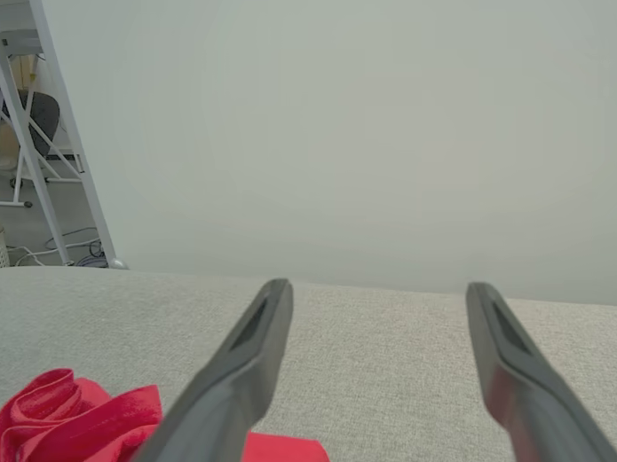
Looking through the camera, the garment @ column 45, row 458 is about 9.6in away.
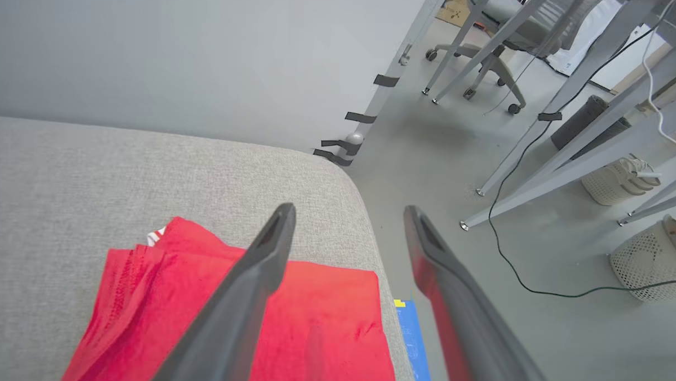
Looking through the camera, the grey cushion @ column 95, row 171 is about 9.9in away.
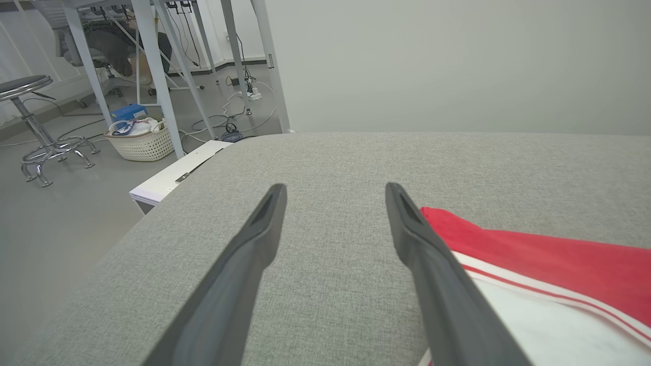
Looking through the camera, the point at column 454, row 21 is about 19.9in away.
